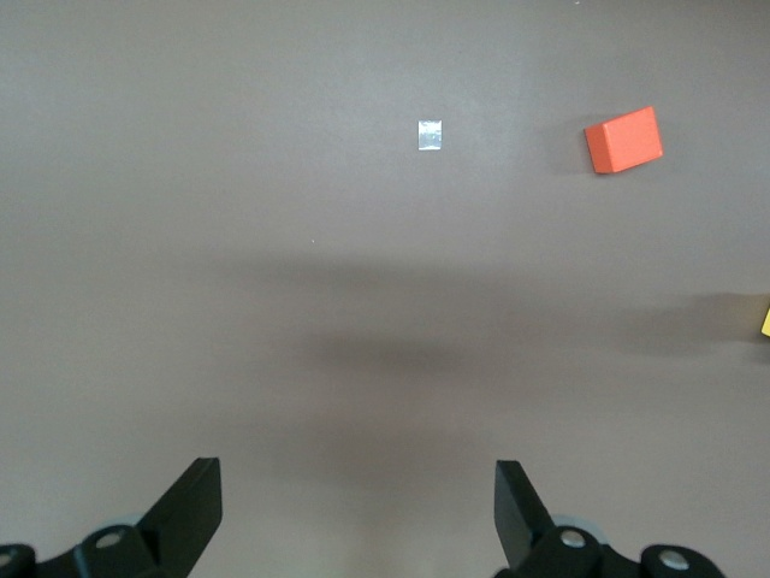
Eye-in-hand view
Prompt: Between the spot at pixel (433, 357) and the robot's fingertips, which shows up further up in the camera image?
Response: the spot at pixel (433, 357)

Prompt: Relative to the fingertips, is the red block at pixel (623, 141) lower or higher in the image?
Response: higher

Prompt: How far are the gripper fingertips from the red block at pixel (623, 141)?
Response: 422 millimetres

